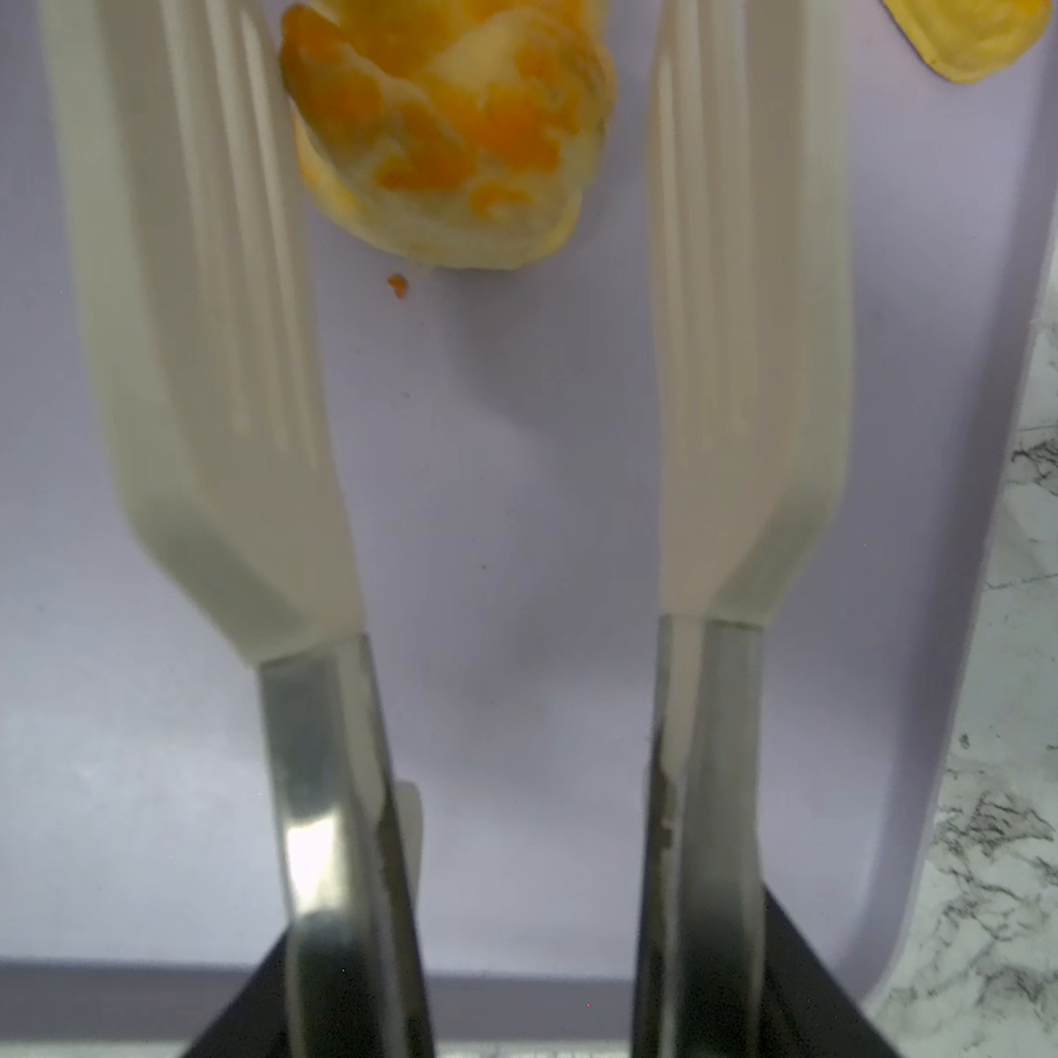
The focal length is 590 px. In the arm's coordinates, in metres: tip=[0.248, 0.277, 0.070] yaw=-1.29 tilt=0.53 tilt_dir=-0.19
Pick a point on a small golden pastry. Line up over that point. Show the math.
Small golden pastry: pixel (450, 97)
Going straight down, the gripper lands at: (484, 726)
Error right in the picture ≈ -0.013 m
Error up in the picture ≈ 0.109 m
Picture right, in the arm's axes = (cos(yaw), sin(yaw)) = (cos(-1.29), sin(-1.29)) = (0.277, -0.961)
Picture up, in the arm's axes = (-sin(yaw), cos(yaw)) = (0.961, 0.277)
Move = error right · picture right + error up · picture up = -0.013 · (0.277, -0.961) + 0.109 · (0.961, 0.277) = (0.101, 0.043) m
Goal = tip + move = (0.248, 0.277) + (0.101, 0.043) = (0.349, 0.320) m
Length of the move = √(0.101² + 0.043²) = 0.110 m
Lined up already (within 0.02 m)? 0.110 ≥ 0.02, so no
